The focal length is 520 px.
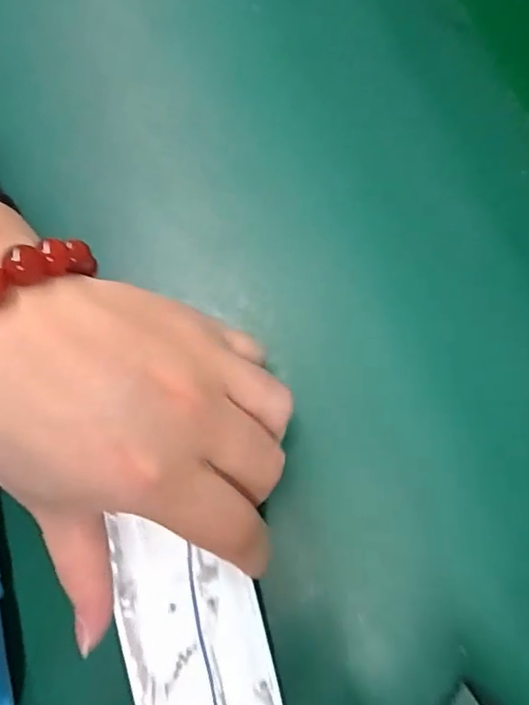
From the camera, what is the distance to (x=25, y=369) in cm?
17.4

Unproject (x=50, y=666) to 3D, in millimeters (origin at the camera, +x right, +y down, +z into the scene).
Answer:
(-95, 134, 258)

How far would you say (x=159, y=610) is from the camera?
0.770 feet

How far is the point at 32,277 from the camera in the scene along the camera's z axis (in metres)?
0.182

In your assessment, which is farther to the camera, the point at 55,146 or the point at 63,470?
the point at 55,146

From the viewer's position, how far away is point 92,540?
0.668 feet

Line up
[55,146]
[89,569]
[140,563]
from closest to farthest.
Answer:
1. [89,569]
2. [140,563]
3. [55,146]

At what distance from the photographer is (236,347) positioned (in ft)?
0.709

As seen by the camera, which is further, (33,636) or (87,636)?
(33,636)

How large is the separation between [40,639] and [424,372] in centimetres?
34.8

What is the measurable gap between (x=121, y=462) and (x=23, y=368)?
1.74 inches

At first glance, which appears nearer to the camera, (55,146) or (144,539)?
(144,539)

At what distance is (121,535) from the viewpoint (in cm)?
22.5

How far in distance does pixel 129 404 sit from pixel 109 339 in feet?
0.081

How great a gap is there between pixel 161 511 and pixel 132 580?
0.062 m

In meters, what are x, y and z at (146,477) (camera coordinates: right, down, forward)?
(-0.037, 0.037, 0.174)

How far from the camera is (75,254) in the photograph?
0.660 feet

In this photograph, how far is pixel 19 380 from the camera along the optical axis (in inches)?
6.82

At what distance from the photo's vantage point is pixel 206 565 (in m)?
0.237

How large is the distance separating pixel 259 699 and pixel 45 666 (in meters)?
0.100

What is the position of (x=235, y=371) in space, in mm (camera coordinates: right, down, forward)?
(-11, 6, 206)

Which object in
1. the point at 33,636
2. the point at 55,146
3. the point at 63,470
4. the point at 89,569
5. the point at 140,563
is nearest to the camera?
the point at 63,470
